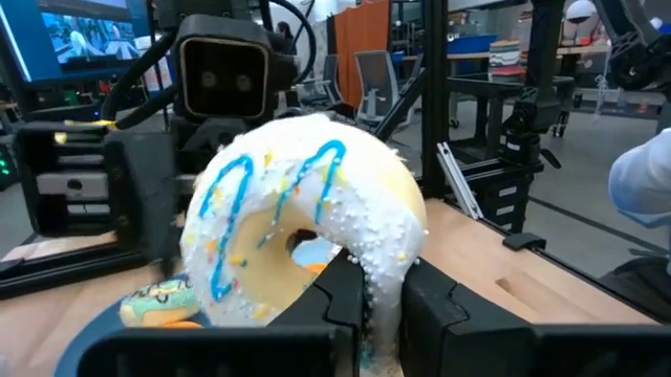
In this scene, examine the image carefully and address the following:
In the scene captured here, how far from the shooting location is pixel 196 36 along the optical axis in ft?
0.57

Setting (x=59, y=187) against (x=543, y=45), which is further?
(x=543, y=45)

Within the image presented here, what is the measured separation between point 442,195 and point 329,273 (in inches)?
24.36

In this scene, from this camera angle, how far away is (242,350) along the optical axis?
3.5 centimetres

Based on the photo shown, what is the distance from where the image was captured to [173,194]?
0.16 metres

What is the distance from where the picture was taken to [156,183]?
15.9cm

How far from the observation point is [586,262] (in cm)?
176.0

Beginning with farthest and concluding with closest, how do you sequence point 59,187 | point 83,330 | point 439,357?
point 83,330 → point 59,187 → point 439,357

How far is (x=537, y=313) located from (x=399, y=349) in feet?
1.15

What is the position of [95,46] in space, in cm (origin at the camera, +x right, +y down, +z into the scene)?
(-72.6, -43.5, 100.6)

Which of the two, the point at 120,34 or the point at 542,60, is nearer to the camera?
the point at 542,60

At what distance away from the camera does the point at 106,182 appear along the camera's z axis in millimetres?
166

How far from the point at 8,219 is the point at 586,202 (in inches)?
177.77

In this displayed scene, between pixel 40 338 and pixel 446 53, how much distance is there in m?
0.69

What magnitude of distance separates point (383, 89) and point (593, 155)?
213.0 cm

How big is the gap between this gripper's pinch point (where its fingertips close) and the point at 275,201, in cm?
3.4

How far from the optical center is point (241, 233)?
105mm

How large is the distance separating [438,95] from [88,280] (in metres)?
0.62

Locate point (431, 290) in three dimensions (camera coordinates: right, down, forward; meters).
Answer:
(0.020, 0.021, 0.071)

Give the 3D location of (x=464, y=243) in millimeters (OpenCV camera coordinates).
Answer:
(188, 77, 503)

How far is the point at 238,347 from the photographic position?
35 mm

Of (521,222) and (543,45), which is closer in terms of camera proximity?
(543,45)

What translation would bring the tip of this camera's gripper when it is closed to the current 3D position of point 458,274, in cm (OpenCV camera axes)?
(14.5, 8.8, 32.5)

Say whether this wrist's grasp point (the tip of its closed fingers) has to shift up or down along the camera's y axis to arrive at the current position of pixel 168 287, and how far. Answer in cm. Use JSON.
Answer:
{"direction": "down", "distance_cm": 8.6}

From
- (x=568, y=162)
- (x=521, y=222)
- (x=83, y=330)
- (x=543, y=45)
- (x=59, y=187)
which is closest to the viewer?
(x=59, y=187)

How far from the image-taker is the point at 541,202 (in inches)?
94.26

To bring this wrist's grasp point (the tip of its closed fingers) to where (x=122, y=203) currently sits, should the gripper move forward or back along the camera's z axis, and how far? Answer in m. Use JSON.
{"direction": "forward", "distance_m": 0.051}
